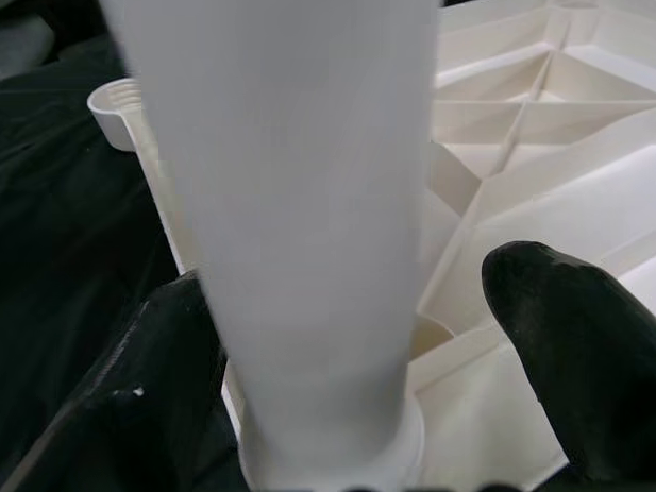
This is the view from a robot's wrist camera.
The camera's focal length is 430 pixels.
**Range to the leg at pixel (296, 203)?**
0.054 m

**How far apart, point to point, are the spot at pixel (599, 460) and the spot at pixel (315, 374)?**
0.045 m

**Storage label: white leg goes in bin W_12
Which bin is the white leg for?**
The white leg goes in bin W_12.

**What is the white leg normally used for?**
Holding up furniture

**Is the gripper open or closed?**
The gripper is open.

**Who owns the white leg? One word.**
Unknown

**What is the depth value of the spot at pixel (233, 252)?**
0.062 m

